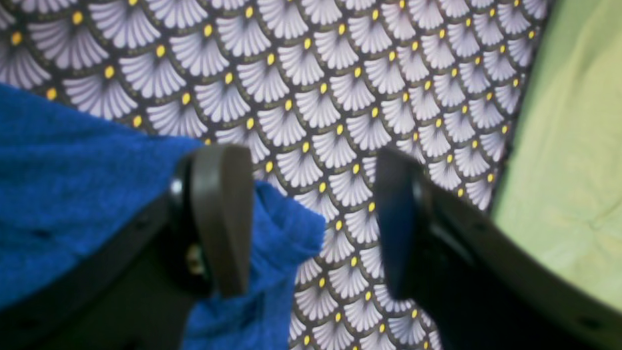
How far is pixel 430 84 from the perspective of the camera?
0.27 meters

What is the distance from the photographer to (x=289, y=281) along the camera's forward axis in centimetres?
22.7

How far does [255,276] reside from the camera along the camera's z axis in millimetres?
189

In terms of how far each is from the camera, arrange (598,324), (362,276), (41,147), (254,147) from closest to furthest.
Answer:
(598,324) < (41,147) < (254,147) < (362,276)

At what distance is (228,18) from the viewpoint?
8.30 inches

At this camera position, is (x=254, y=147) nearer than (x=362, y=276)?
Yes

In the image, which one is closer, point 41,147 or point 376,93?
point 41,147

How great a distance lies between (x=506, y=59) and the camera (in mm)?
295

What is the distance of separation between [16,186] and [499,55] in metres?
0.33

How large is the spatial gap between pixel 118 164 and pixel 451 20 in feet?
0.80

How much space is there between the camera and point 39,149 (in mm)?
169

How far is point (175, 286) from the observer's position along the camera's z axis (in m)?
0.09

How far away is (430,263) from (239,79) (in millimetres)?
164

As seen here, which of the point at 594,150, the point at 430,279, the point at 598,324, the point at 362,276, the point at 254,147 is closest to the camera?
the point at 598,324

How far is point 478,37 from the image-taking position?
0.930ft

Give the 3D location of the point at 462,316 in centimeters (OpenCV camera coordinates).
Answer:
(3.2, 3.0, 7.5)

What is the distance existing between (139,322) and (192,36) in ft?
0.56

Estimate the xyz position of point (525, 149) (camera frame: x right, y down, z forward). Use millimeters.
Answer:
(175, -21, 299)

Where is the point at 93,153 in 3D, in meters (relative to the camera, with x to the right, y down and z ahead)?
(-0.105, -0.010, 0.177)

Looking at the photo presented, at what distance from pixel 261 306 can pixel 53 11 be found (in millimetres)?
187

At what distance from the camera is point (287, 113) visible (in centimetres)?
22.6

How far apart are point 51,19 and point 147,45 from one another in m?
0.04

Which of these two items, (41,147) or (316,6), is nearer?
(41,147)
